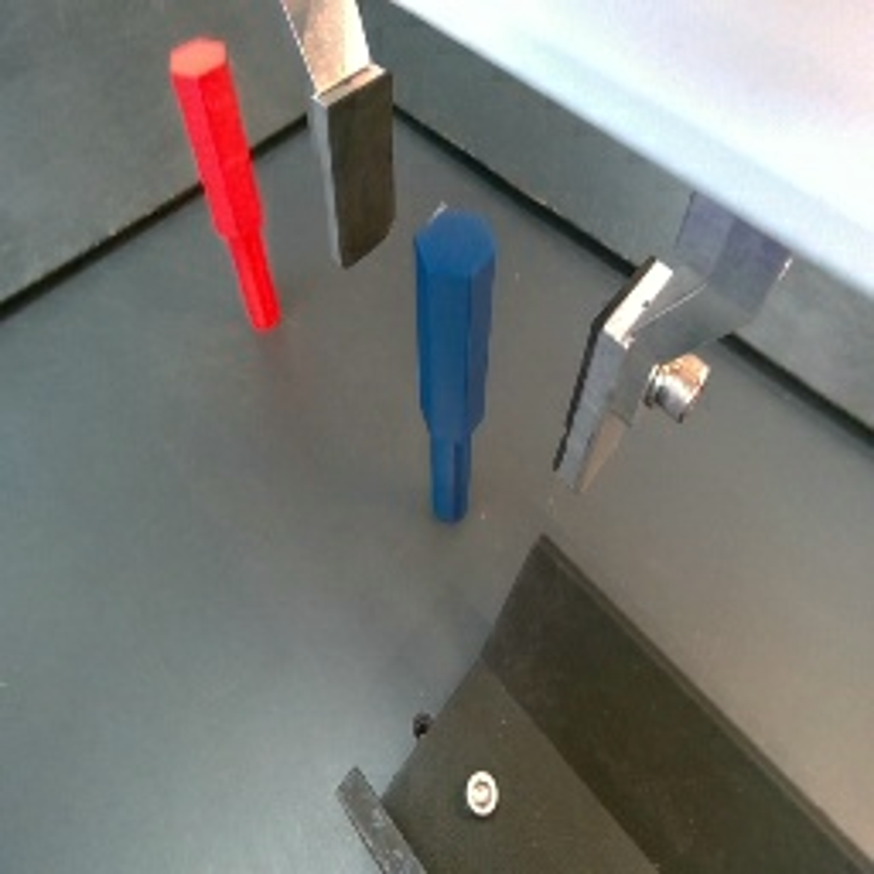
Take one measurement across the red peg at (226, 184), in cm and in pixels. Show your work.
Actual span ≈ 1.9 cm
Edge pixels: (207, 189), (253, 179)
Apparent span = √((253 - 207)² + (189 - 179)²) = 47 px
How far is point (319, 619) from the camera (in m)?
0.20
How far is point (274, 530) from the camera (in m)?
0.22
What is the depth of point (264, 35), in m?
0.34
